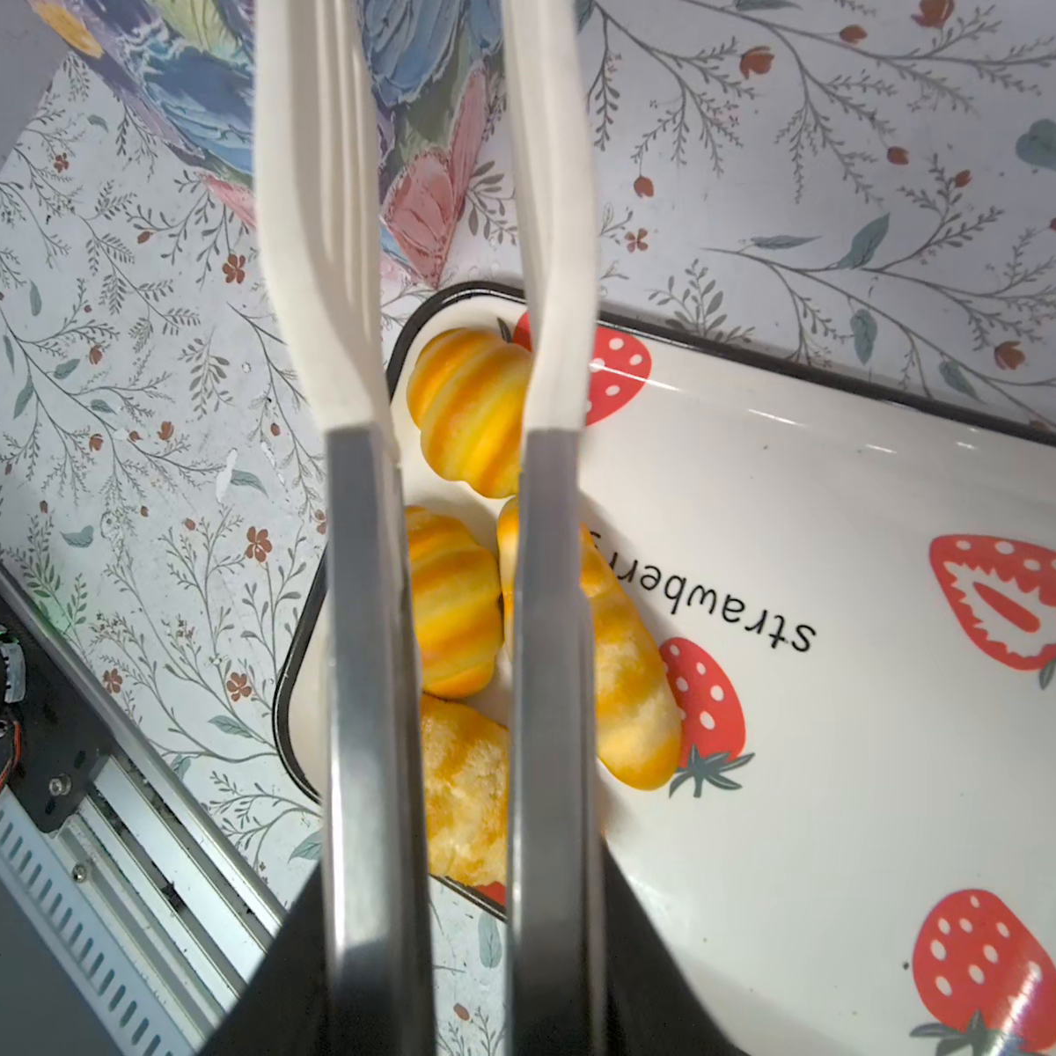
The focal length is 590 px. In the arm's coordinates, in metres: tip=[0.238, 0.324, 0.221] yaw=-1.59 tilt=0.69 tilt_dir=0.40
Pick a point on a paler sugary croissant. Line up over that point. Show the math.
Paler sugary croissant: pixel (465, 742)
Going straight down, the gripper lands at: (461, 851)
Gap right in the picture ≈ -0.052 m
Gap up in the picture ≈ -0.017 m (measured in the arm's xy plane; from this camera angle, the point appears above the landing spot)
Picture right, in the arm's axes = (cos(yaw), sin(yaw)) = (cos(-1.59), sin(-1.59)) = (-0.019, -1.000)
Picture up, in the arm's axes = (-sin(yaw), cos(yaw)) = (1.000, -0.019)
Move = gap right * picture right + gap up * picture up = -0.052 * (-0.019, -1.000) + (-0.017) * (1.000, -0.019) = (-0.016, 0.052) m
New position = tip + move = (0.238, 0.324) + (-0.016, 0.052) = (0.222, 0.376) m
Length of the move = sqrt((-0.016)^2 + 0.052^2) = 0.054 m
Lined up already (within 0.02 m)? 0.054 >= 0.02, so no
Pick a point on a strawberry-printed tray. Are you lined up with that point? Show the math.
Strawberry-printed tray: pixel (952, 603)
Going straight down, the gripper lands at: (461, 851)
Gap right in the picture ≈ 0.146 m
Gap up in the picture ≈ 0.037 m
Picture right, in the arm's axes = (cos(yaw), sin(yaw)) = (cos(-1.59), sin(-1.59)) = (-0.019, -1.000)
Picture up, in the arm's axes = (-sin(yaw), cos(yaw)) = (1.000, -0.019)
Move = gap right * picture right + gap up * picture up = 0.146 * (-0.019, -1.000) + 0.037 * (1.000, -0.019) = (0.034, -0.147) m
New position = tip + move = (0.238, 0.324) + (0.034, -0.147) = (0.272, 0.177) m
Length of the move = sqrt(0.034^2 + (-0.147)^2) = 0.151 m
Lined up (within 0.02 m)? 0.151 >= 0.02, so no
